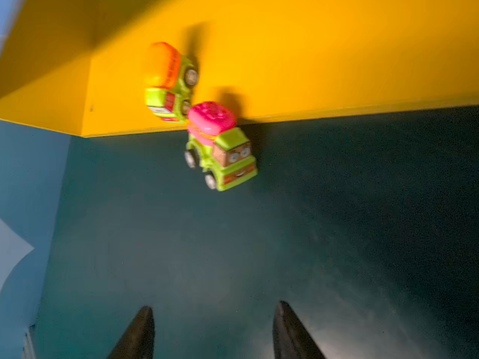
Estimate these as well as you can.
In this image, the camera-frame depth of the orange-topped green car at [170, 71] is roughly 18.3 cm.
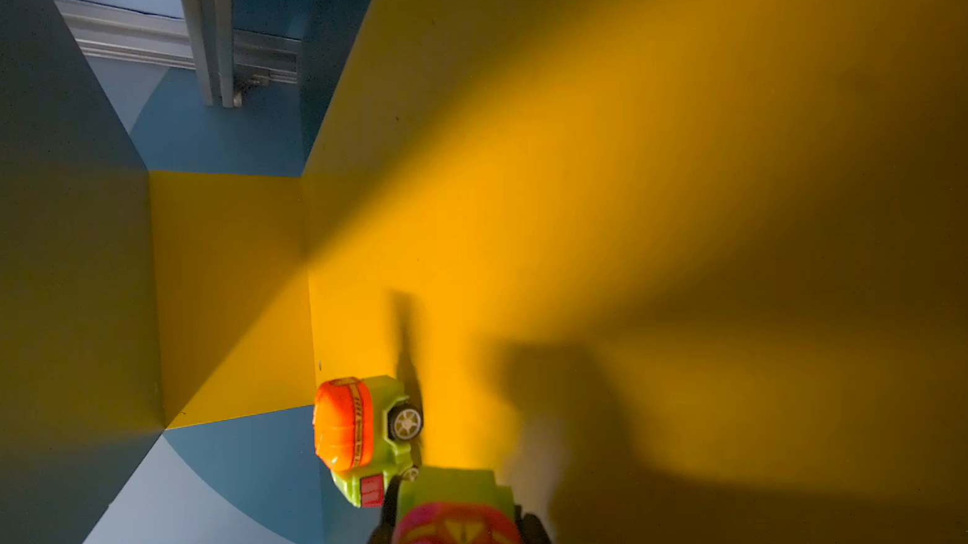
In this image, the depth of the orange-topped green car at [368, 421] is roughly 15.2 cm.
